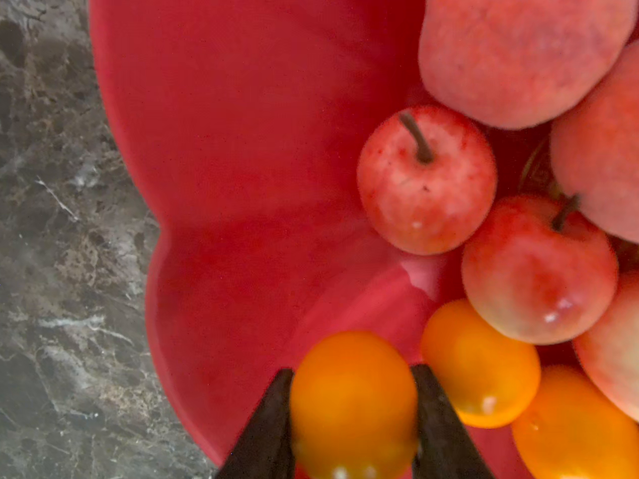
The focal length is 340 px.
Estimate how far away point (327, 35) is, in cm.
8.3
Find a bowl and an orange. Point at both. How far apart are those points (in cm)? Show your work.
Bowl: pixel (238, 100), depth ≈ 7.9 cm
Orange: pixel (353, 411), depth ≈ 7.2 cm
Gap across the image ≈ 6.9 cm
Depth gap = 7.9 − 7.2 = 0.7 cm
Straight-line distance = √(gap across the image² + depth gap²) = √(6.9² + 0.7²) = 6.9 cm
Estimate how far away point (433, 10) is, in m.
0.07
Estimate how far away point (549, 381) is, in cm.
10.0
